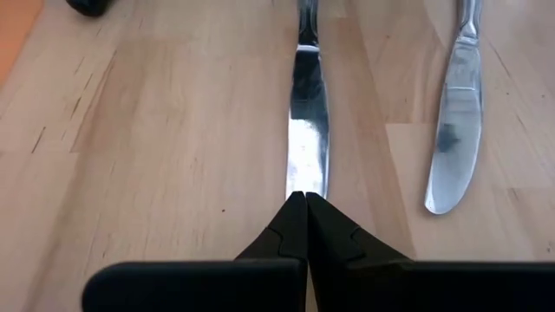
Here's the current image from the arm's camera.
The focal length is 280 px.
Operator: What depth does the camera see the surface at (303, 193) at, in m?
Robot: 0.104 meters from the camera.
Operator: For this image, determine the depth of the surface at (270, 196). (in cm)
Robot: Estimated at 11.5 centimeters.
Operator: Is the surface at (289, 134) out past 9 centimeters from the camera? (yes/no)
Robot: Yes
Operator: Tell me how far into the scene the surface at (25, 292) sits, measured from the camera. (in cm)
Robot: Looks like 10.1 centimeters.
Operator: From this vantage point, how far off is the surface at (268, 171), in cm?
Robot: Somewhere near 12.0 centimeters.
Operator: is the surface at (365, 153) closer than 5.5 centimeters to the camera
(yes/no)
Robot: No
